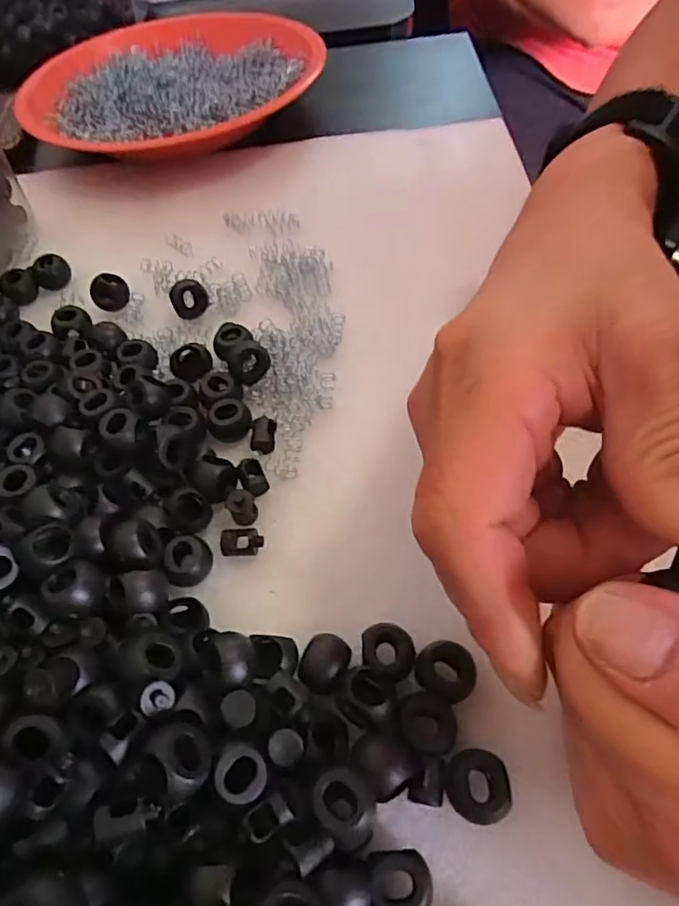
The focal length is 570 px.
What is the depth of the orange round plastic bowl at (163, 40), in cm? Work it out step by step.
Edge pixels: (13, 108), (325, 64)
Real span: about 20.7 cm
Apparent span = sqrt((325 - 13)^2 + (108 - 64)^2) = 315 px
Distance = focal length * real span / apparent span = 570 * 20.7 / 315 = 37.5 cm
